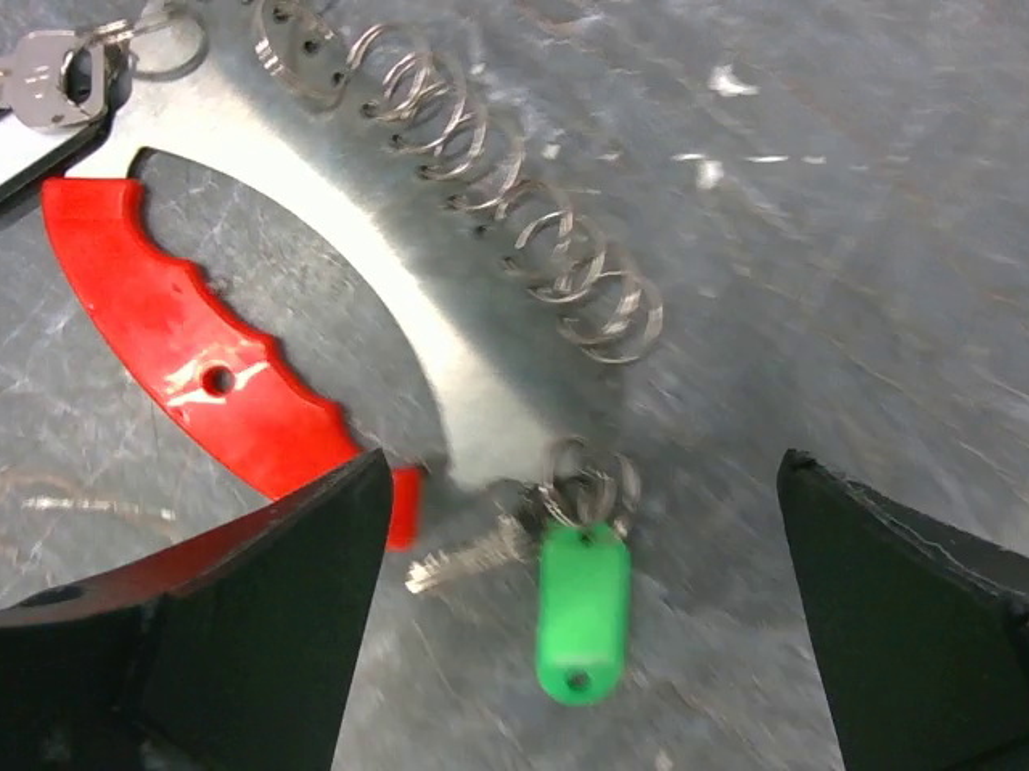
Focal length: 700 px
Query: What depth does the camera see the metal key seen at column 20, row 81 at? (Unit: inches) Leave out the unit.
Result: 6.3
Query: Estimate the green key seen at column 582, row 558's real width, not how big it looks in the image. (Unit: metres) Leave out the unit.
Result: 0.022
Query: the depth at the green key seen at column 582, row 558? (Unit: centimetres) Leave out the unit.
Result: 17.3
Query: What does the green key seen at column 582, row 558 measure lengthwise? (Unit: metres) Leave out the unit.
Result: 0.045
